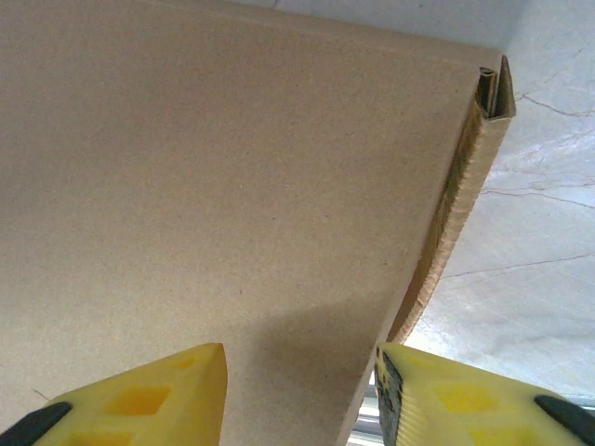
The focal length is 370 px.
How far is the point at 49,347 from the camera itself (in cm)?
13.1

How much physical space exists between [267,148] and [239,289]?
0.04 metres

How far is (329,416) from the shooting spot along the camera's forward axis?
0.10m

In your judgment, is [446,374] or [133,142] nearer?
[446,374]

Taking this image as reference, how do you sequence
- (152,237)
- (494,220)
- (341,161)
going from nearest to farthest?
(341,161), (152,237), (494,220)

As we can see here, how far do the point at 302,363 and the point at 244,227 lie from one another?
0.04 m

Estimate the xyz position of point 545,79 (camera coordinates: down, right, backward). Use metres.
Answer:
(-0.044, 0.076, -0.109)

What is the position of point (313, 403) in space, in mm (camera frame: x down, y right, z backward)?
(48, 6, -98)

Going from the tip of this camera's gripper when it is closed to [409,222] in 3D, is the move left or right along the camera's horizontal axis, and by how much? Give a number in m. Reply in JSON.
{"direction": "right", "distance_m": 0.026}

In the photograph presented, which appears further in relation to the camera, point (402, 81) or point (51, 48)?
point (51, 48)

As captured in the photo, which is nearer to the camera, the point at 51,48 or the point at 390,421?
the point at 390,421

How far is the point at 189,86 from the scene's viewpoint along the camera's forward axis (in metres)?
0.10

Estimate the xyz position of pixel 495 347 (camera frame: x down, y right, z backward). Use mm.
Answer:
(65, 107, -191)

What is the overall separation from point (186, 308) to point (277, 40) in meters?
0.08

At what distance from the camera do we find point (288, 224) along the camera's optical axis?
9.3 cm

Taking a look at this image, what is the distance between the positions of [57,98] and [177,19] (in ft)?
0.16

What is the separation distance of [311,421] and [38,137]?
0.406 ft

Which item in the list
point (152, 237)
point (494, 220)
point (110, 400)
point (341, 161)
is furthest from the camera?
point (494, 220)

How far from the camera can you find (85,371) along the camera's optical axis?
4.98 inches

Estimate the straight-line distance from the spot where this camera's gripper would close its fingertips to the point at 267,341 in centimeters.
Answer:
1.1

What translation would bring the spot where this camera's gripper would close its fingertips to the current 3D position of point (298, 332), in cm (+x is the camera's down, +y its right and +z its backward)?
(-0.7, 0.0, -0.4)

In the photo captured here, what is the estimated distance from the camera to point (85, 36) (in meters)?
0.11

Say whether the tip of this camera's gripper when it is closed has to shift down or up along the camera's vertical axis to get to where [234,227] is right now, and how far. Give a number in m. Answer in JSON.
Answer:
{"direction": "up", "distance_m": 0.034}

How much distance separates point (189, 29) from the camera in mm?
100

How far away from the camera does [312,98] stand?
0.289ft

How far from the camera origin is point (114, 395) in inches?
2.69

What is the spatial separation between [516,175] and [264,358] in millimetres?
108
